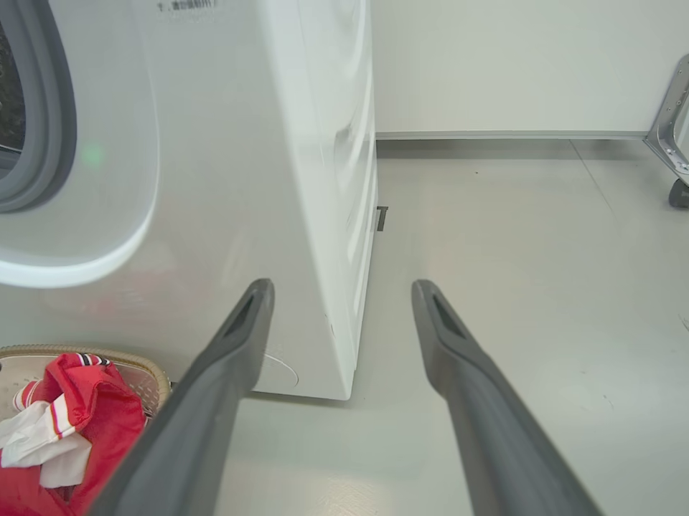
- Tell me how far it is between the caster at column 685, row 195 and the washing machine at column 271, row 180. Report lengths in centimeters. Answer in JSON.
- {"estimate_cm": 75.0}
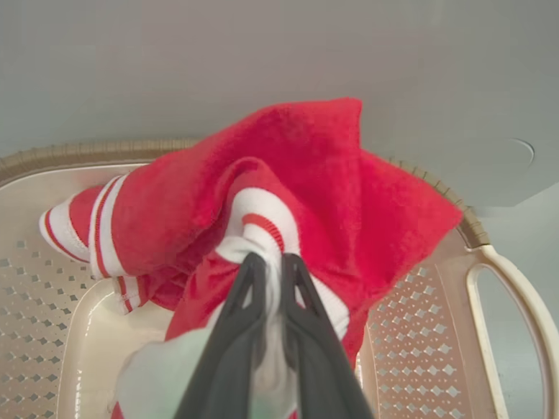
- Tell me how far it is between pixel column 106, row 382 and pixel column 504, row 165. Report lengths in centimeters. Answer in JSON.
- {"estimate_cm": 31.8}
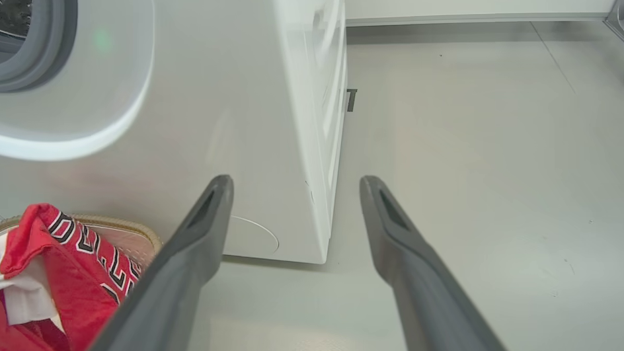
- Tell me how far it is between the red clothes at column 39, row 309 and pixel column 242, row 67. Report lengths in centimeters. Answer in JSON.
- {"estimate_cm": 28.2}
